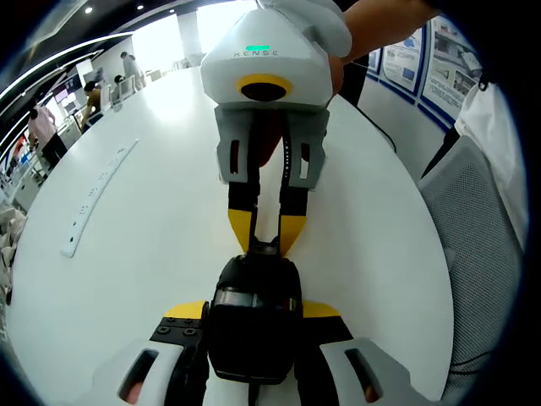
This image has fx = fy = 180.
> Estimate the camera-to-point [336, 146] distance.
0.28 meters
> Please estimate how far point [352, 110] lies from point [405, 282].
0.47 meters
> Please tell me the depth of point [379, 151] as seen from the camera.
0.28 meters
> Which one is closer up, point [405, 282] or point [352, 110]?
Point [405, 282]
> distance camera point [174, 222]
0.19 meters
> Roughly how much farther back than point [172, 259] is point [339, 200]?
0.04 meters
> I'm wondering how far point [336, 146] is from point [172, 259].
0.30 meters
